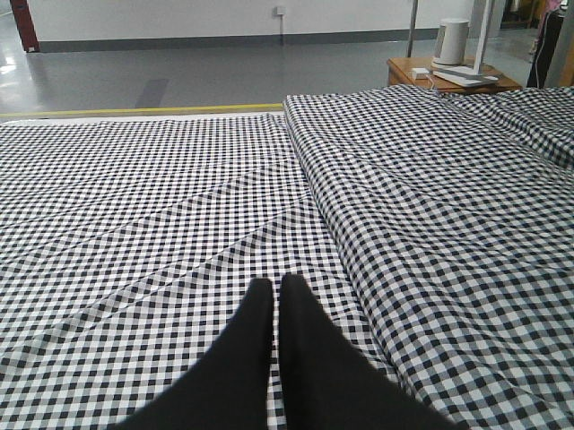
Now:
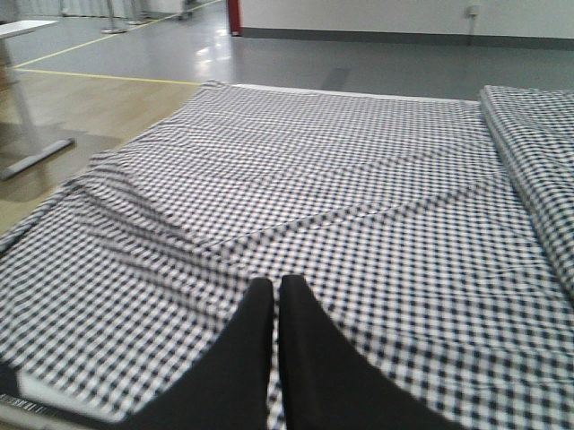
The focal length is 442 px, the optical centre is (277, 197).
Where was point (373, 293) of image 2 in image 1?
hidden
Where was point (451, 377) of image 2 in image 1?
out of view
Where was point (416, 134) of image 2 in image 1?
[222, 161]
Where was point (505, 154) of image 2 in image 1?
[308, 175]
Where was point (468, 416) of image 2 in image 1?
out of view
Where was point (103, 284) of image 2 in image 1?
out of view
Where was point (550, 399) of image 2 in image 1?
out of view
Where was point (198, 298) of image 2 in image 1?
out of view
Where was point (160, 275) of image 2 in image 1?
out of view
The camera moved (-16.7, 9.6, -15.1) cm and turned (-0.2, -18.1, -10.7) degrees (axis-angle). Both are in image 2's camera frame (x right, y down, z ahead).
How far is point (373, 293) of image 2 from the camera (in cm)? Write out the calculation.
In image 1: hidden, so can't triangulate
Depth by eye ≈ 74.0 cm
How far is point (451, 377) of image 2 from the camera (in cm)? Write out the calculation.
In image 1: out of view, so can't triangulate
Depth by eye ≈ 59.8 cm
